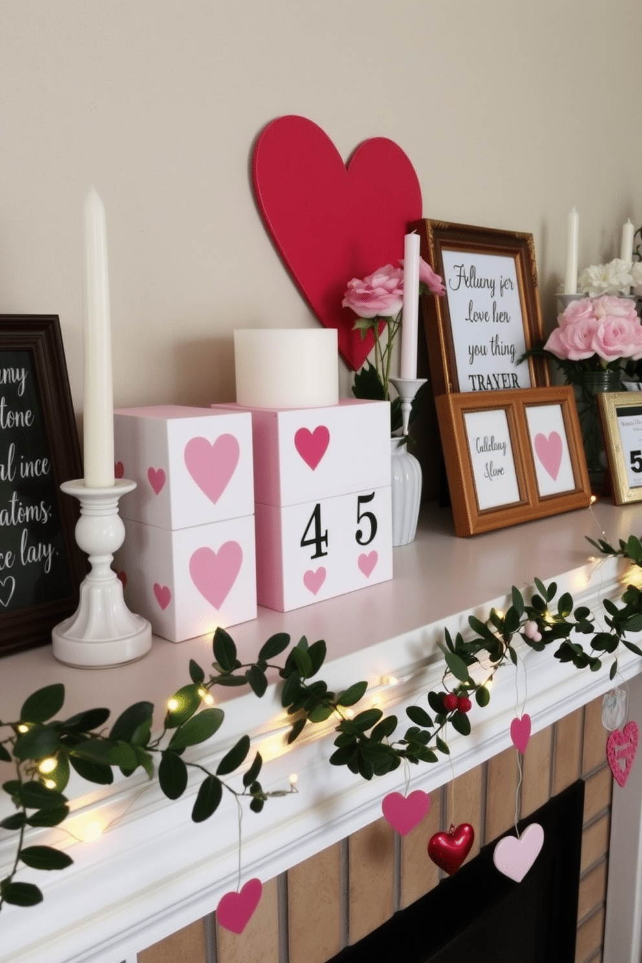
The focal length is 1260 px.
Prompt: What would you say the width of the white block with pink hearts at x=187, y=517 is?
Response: 10.4 centimetres.

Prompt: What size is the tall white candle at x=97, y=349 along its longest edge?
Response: 21.9 centimetres.

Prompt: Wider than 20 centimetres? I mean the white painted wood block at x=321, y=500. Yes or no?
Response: No.

